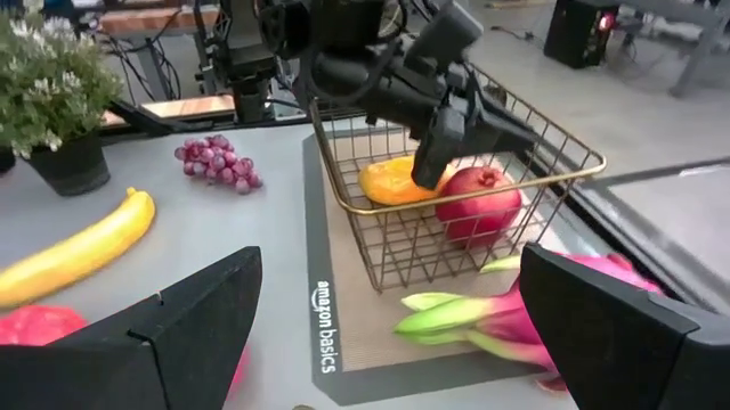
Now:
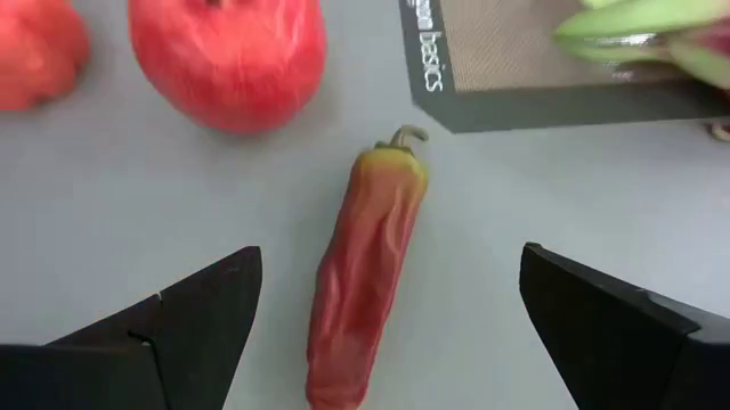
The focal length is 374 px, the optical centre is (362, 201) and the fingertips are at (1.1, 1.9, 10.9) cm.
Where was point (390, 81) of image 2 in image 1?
[297, 368]
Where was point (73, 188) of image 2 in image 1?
out of view
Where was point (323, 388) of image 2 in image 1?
out of view
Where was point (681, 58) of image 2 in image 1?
[473, 340]
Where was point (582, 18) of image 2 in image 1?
[409, 320]
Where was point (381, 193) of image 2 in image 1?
out of view
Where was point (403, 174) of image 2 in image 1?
out of view
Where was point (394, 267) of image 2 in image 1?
out of view
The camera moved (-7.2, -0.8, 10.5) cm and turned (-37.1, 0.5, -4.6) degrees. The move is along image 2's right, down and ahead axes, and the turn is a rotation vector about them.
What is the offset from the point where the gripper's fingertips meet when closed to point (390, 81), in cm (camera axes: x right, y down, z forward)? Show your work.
Match in image 1: (297, 368)
Lens distortion: small
Corrected for the turn = (297, 368) rotated by (37.1, -0.5, 4.6) degrees = (295, 109)
Parallax in x = 295 - 390 = -95 px
Pixels from centre = 295 - 362 = -67 px
Depth = (focal length * move right - pixels from centre * move ahead) / parallax = (374 * (-7.2) - (-67) * 10.5) / (-95) = (-2692.8 - (-703.5)) / (-95) = -1989.3 / (-95) = 20.9 cm
Right of the camera = (x - centre x) * depth / focal length = (390 - 362) * 20.9 / 374 = 1.6 cm
Down from the camera = (y - centre y) * depth / focal length = (81 - 201) * 20.9 / 374 = -6.7 cm
Offset = (right, down, depth) - fingertips = (1.6, -6.7, 20.9) - (1.1, 1.9, 10.9) = (0.5, -8.6, 10.0) cm
Between the fingers? no
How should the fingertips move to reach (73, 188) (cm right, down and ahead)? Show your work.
Match in image 1: out of view, so can't triangulate
Depth ~ 18.2 cm
Right of the camera ~ -14.3 cm
Down from the camera ~ -0.6 cm
Offset = (right, down, depth) - fingertips = (-14.3, -0.6, 18.2) - (1.1, 1.9, 10.9) = (-15.4, -2.5, 7.3) cm
Between the fingers? no
